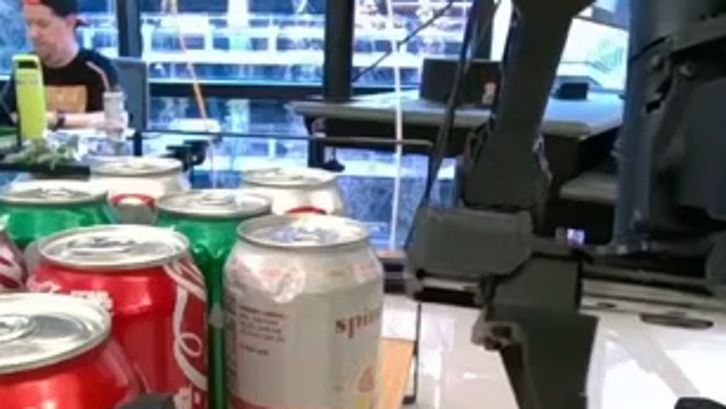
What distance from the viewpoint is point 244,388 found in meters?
0.31

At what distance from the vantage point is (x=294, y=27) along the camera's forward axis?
3207 mm

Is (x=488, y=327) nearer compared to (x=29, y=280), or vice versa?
(x=488, y=327)

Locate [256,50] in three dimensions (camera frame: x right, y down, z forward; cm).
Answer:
(-44.3, -62.3, 323.7)

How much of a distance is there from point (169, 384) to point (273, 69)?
9.987ft

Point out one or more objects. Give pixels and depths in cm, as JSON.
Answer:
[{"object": "person", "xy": [57, 34], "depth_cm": 274.3}]

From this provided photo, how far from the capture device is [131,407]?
96mm

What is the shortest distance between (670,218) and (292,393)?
0.530 feet

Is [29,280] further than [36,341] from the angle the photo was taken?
Yes

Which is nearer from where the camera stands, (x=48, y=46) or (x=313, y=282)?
(x=313, y=282)

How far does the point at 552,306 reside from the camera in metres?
0.21

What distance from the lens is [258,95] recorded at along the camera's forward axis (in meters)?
3.12

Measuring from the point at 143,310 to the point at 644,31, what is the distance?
0.19m

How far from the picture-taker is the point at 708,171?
0.588 ft

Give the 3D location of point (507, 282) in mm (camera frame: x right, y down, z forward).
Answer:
(39, 22, 209)

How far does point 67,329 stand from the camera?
20.4 cm

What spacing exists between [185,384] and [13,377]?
0.11m

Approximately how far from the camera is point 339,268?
11.83 inches
